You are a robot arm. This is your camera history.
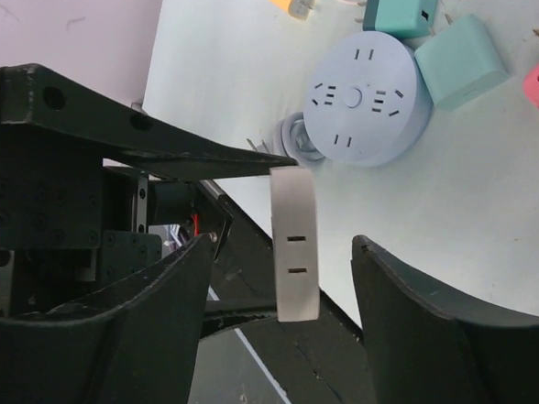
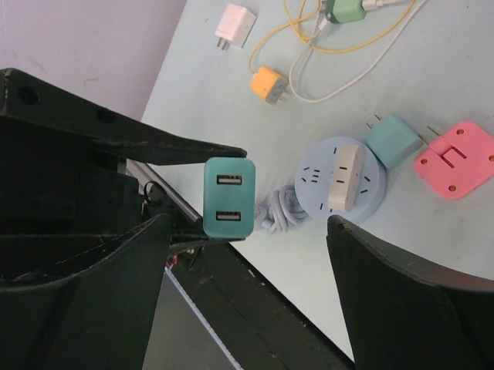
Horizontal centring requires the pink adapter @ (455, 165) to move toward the left.
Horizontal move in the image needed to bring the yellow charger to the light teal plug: right.
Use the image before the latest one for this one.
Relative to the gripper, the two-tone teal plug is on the right.
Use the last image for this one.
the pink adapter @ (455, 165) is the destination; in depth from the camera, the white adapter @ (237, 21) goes closer
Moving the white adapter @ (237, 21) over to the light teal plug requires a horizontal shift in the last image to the right.
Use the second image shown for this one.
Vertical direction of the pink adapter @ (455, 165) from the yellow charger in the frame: down
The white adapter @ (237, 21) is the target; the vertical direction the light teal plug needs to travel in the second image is up.
